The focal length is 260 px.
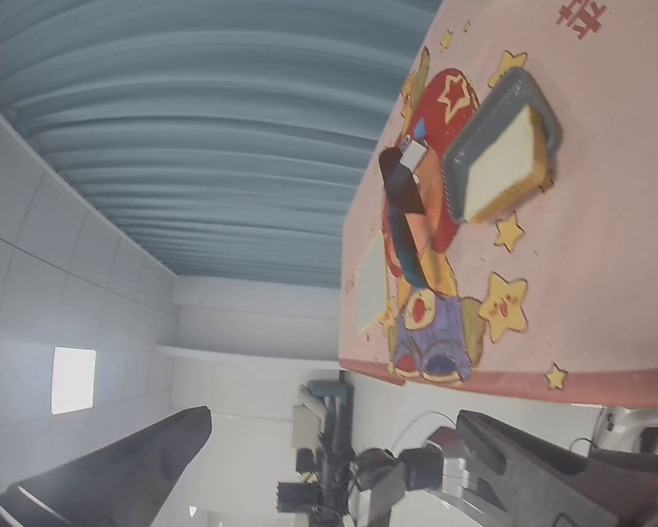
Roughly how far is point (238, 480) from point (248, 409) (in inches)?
46.68

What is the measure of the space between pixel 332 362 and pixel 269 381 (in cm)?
110.1

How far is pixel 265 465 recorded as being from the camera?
3308mm

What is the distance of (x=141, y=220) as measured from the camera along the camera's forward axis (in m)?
2.176

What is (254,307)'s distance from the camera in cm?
399.2

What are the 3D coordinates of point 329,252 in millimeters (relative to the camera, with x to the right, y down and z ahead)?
(5, -121, 2767)

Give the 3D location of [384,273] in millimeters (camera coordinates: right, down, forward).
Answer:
(117, 20, 539)

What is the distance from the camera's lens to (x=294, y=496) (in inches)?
13.19

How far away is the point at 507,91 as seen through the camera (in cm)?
20.4

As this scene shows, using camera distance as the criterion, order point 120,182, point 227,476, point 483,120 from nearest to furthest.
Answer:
point 483,120
point 120,182
point 227,476

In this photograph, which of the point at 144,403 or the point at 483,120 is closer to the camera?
the point at 483,120

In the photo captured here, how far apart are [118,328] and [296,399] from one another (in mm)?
2674

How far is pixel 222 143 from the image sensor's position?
131.7 centimetres

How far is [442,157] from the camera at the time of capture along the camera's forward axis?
0.342m

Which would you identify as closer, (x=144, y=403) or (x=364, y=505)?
(x=364, y=505)

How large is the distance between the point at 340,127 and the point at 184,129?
2.667 feet

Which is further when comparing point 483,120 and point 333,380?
point 333,380

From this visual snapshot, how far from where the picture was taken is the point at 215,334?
12.591ft

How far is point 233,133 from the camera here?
4.104 ft

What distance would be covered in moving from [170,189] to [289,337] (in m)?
2.863

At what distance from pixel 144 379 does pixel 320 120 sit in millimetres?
3687

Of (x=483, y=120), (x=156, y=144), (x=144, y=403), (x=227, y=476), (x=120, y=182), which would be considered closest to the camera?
(x=483, y=120)

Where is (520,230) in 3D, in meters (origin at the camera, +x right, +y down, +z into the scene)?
(0.167, -0.032, 0.198)
